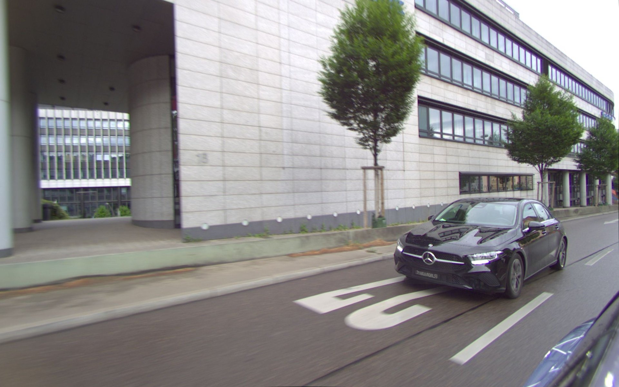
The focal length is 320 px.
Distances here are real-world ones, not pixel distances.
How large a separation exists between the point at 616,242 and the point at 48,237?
728 inches

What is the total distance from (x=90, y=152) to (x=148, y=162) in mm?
73367

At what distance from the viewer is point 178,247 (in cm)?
925

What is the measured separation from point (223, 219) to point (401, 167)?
10.5 metres

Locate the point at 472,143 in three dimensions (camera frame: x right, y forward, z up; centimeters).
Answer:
(1162, 2221, 307)

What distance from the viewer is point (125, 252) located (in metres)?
8.69

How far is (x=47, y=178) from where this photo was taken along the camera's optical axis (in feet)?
230

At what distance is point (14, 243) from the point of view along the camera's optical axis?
400 inches

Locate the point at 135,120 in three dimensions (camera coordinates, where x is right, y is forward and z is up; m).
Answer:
(-7.87, 14.84, 3.10)

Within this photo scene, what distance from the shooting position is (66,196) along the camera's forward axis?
236 ft

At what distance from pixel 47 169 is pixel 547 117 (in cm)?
8734

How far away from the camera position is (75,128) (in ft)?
236

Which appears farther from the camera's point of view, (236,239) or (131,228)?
(131,228)

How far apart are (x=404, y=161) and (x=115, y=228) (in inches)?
569

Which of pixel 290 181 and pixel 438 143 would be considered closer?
pixel 290 181

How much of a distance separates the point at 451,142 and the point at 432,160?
2589 millimetres

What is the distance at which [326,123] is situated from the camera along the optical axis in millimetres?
14277

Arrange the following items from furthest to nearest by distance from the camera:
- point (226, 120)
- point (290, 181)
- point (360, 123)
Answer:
point (290, 181) > point (226, 120) > point (360, 123)

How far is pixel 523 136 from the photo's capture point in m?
20.0

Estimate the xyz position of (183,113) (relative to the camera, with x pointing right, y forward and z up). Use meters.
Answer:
(-4.01, 10.53, 2.43)

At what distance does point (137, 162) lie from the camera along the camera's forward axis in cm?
1481

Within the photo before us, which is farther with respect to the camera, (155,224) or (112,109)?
(112,109)

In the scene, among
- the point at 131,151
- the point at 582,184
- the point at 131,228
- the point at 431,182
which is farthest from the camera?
the point at 582,184
